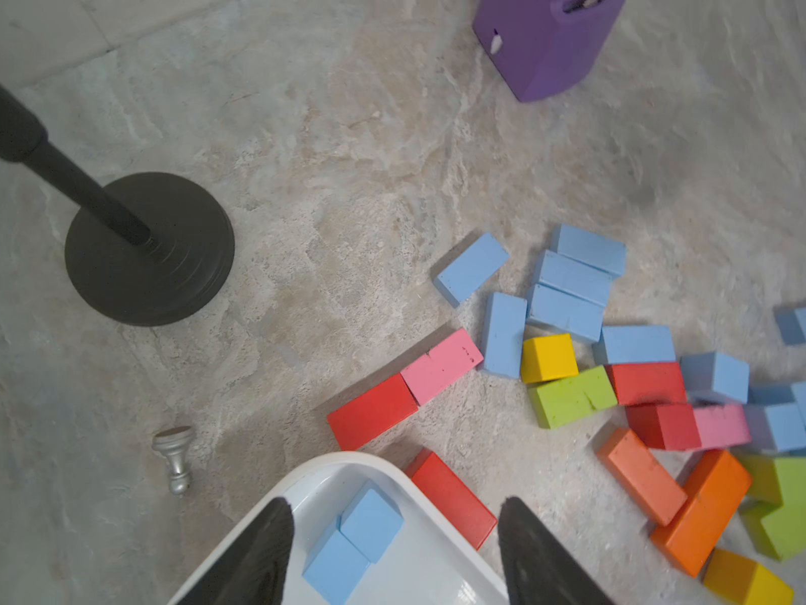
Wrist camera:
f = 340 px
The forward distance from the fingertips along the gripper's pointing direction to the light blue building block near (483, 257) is 8 inches.
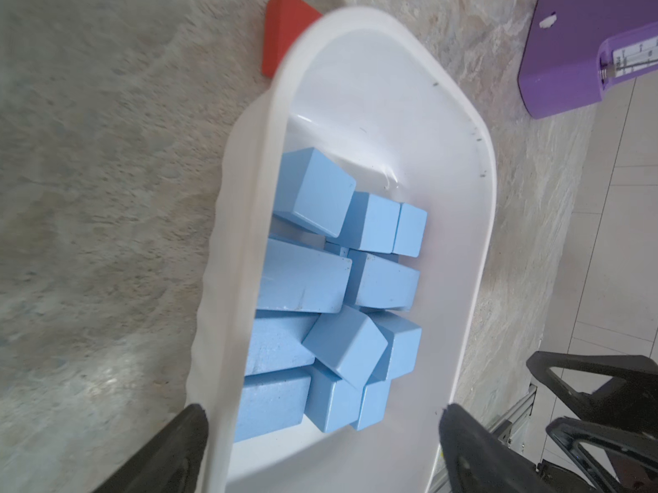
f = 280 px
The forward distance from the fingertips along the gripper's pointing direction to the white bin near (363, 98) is 3 inches.
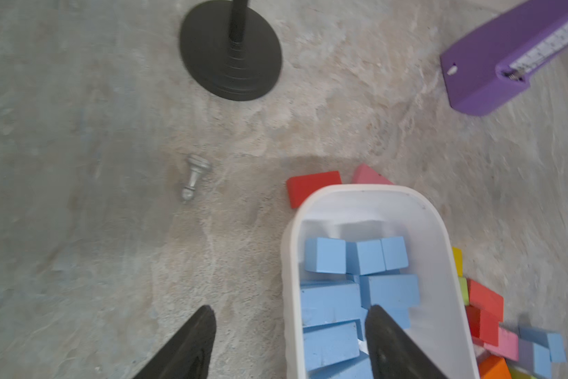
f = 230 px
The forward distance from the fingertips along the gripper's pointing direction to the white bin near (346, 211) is 6 inches.
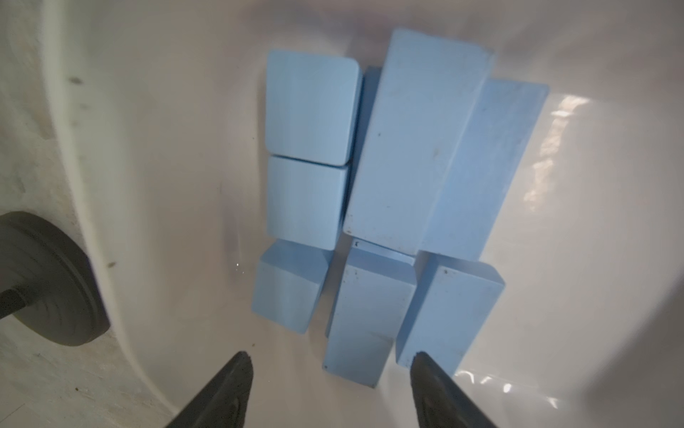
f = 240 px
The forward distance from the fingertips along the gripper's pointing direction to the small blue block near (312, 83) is 1 inch.
